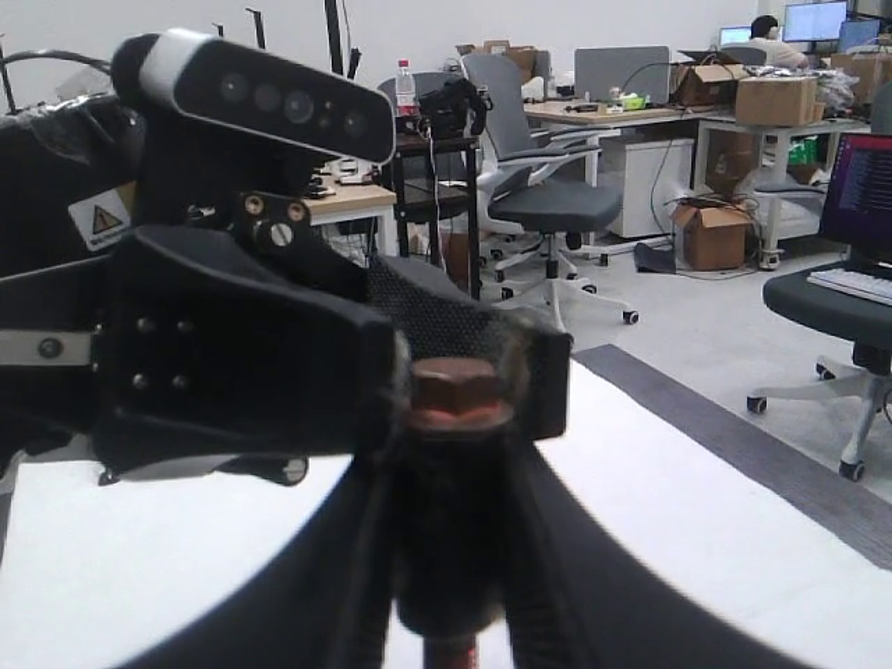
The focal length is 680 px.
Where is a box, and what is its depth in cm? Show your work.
Position in the image: (714, 230)
Opposite edges: (708, 269), (713, 208)
Span in the image = √((713 − 708)² + (269 − 208)²) = 61 px
Physical span ≈ 30.9 cm
Distance from the camera = focal length × physical span ÷ span in the image = 680 × 30.9 ÷ 61 = 344.5 cm
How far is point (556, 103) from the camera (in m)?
3.844
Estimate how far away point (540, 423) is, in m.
0.135
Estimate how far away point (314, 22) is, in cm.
358.1
